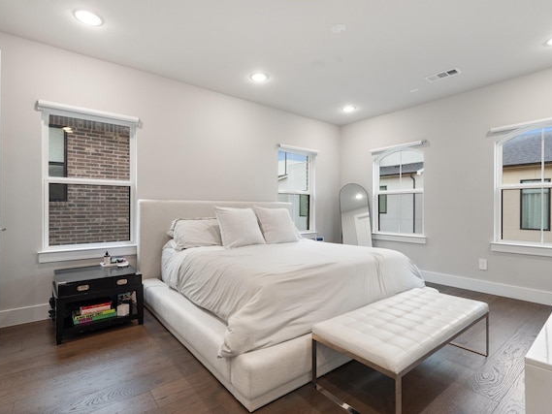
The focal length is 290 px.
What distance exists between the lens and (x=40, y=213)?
2.80 m

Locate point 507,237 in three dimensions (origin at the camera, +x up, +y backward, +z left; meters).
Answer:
(-0.39, -3.80, -3.02)

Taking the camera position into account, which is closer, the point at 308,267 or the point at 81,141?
the point at 308,267

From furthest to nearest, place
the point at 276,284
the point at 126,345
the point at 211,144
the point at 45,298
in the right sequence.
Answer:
the point at 211,144 > the point at 45,298 > the point at 126,345 > the point at 276,284

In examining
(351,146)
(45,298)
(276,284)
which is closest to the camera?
(276,284)

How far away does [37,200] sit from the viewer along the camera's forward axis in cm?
279

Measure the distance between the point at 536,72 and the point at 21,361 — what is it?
228 inches

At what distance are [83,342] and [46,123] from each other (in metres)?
2.16

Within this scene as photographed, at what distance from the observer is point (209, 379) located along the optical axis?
1.88m

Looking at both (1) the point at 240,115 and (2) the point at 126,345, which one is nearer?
(2) the point at 126,345

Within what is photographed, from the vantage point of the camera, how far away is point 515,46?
2880mm

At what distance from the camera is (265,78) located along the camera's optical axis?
3.58m

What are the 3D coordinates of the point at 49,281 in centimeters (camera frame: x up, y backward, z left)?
(-75, -283, 227)

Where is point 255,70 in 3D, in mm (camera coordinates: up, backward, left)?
(1615, -3381, 243)

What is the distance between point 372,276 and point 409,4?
2.19m

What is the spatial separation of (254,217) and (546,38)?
3.38m

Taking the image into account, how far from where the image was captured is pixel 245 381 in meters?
1.55

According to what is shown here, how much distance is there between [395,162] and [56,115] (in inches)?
187

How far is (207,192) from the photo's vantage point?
391 cm

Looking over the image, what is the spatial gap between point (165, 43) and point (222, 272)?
7.61 feet

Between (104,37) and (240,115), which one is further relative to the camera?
(240,115)

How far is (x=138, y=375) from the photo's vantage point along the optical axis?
75.0 inches

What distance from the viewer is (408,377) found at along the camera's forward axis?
1949mm
